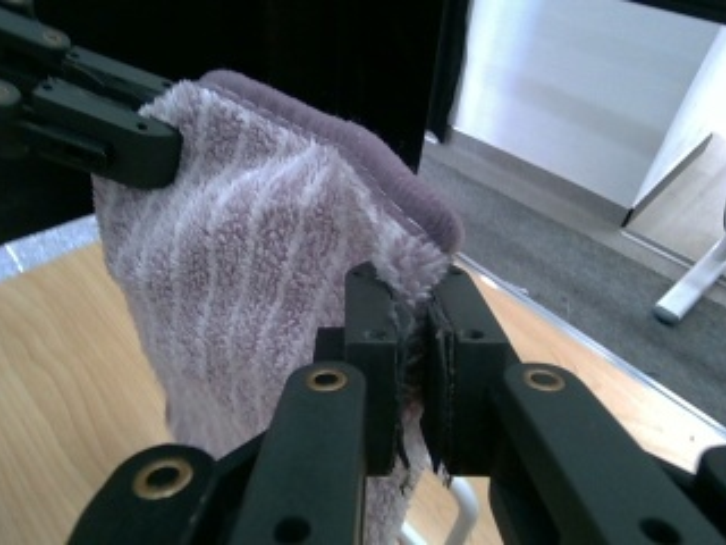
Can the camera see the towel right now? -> Yes.
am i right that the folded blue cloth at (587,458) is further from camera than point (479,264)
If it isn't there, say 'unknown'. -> unknown
